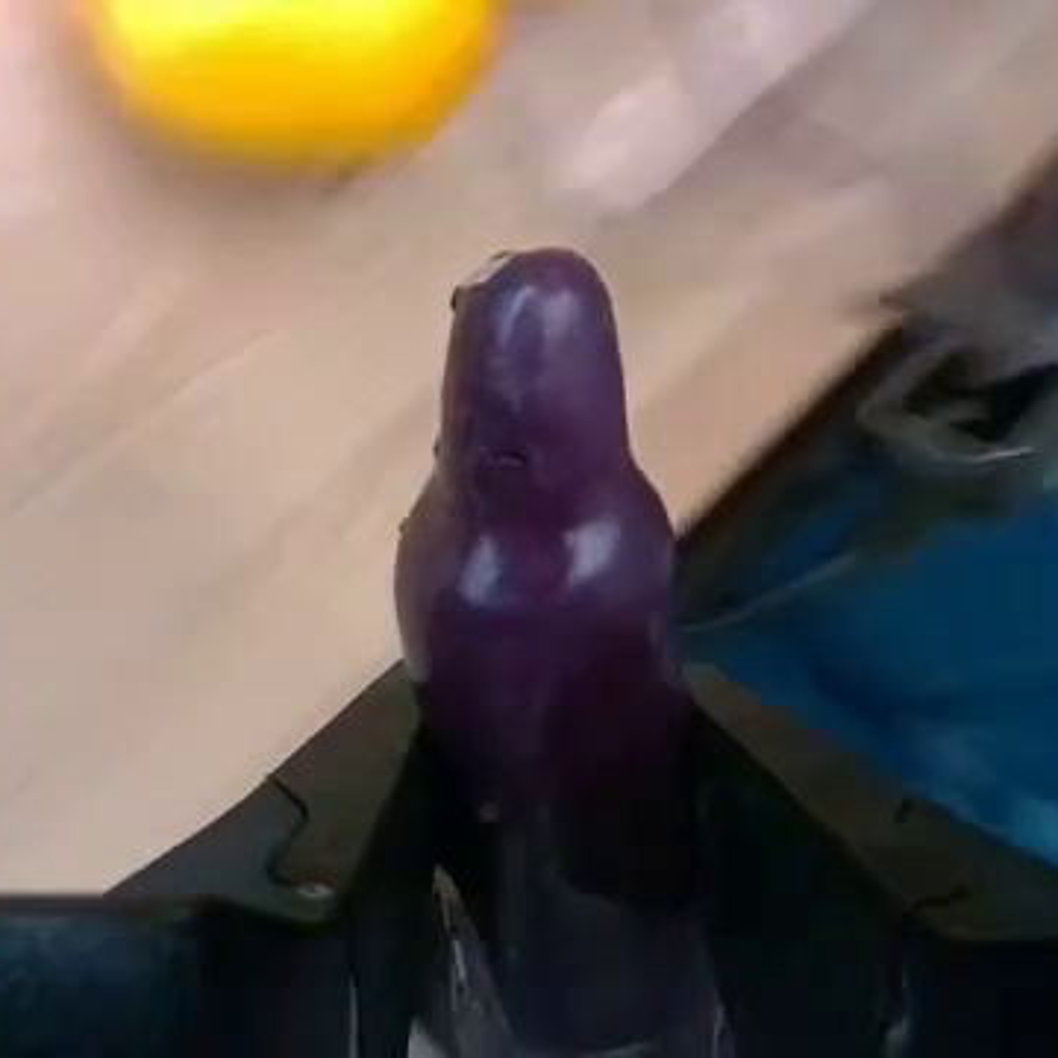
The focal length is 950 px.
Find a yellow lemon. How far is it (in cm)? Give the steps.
Location: (298, 83)
Edges: (119, 83), (471, 83)
Apparent size = 471 − 119 = 352 px
Physical size ≈ 5.4 cm
Distance from the camera = focal length × physical size ÷ apparent size = 950 × 5.4 ÷ 352 = 14.6 cm
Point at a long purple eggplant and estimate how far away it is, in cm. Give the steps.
Location: (533, 571)
Edges: (412, 673), (672, 647)
Apparent size = √((672 − 412)² + (673 − 647)²) = 261 px
Physical size ≈ 2.2 cm
Distance from the camera = focal length × physical size ÷ apparent size = 950 × 2.2 ÷ 261 = 8.0 cm
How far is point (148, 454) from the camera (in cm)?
18.6
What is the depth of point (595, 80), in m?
0.204
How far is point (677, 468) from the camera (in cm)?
25.9
